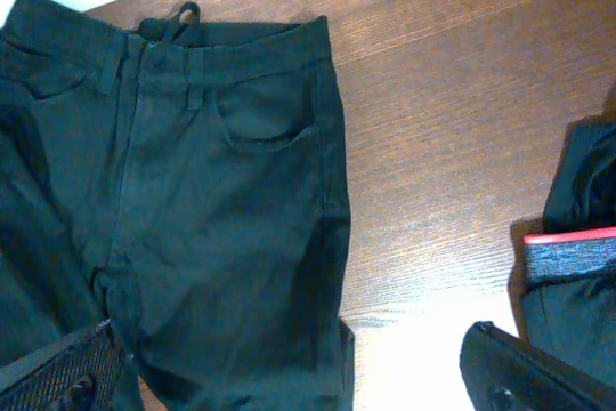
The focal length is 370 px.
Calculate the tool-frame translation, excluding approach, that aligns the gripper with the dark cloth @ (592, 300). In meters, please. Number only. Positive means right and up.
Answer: (+0.276, -0.150)
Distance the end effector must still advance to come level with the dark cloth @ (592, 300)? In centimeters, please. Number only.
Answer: 20.1
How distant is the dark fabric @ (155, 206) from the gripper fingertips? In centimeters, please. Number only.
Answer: 31.8
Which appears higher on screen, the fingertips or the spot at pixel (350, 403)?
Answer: the fingertips
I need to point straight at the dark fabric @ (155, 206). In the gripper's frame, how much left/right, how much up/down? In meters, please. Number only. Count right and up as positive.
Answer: (-0.141, -0.088)
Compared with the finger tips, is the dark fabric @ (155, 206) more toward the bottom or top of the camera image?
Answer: top
